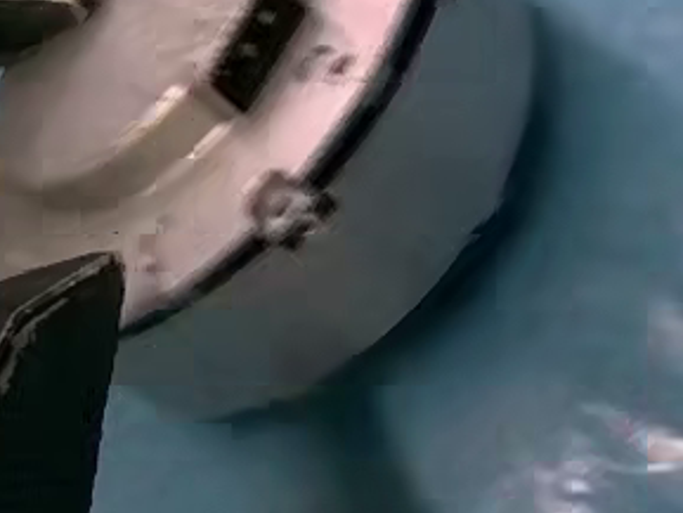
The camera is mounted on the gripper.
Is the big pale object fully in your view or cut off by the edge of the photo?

Cut off by the edge

Depth check: which is nearer the camera, point (x=34, y=112) or point (x=90, y=351)?

Point (x=90, y=351)

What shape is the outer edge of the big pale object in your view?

Its outer edge is curved, like part of a circle.

farther from camera: point (x=62, y=299) or the housing near (x=275, y=100)?

The housing near (x=275, y=100)

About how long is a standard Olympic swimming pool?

An Olympic swimming pool is 50 metres long.

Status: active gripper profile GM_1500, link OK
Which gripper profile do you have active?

GM_1500

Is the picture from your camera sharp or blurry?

It is blurry, with blocky compression marks.

